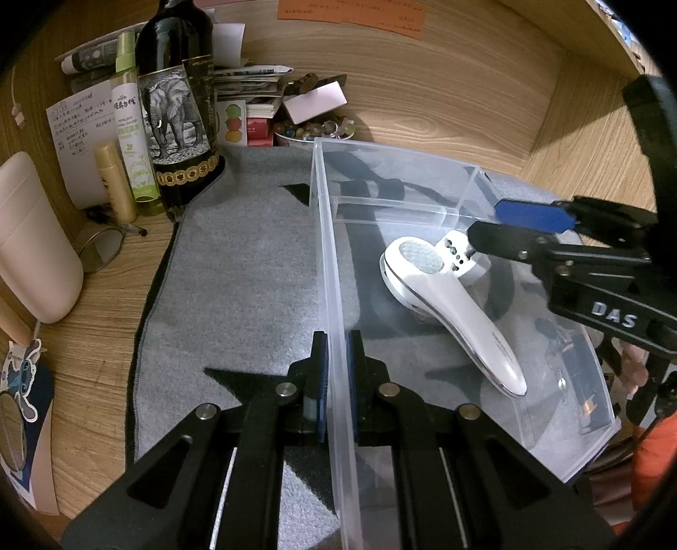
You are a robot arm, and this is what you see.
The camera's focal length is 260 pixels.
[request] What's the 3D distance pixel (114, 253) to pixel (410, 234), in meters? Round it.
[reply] 0.31 m.
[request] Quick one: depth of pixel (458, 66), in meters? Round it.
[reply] 0.29 m.
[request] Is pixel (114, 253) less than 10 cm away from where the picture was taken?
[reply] No.
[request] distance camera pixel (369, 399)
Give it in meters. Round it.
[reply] 0.08 m.
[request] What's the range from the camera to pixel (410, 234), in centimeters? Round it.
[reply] 25 cm.
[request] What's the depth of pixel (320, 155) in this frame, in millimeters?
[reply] 176 mm.
